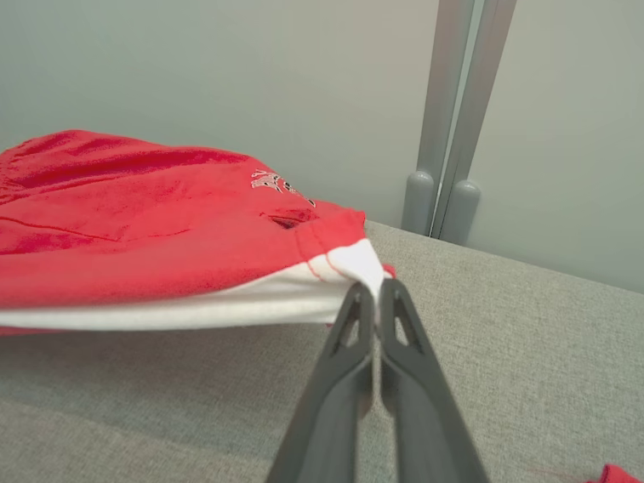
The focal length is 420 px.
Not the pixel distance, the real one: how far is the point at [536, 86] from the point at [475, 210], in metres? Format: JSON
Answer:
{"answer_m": 0.195}
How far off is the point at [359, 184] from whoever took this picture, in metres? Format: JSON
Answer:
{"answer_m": 0.652}
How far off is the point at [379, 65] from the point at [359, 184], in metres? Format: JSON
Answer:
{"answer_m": 0.186}
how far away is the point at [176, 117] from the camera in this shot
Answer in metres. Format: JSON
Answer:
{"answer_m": 0.718}
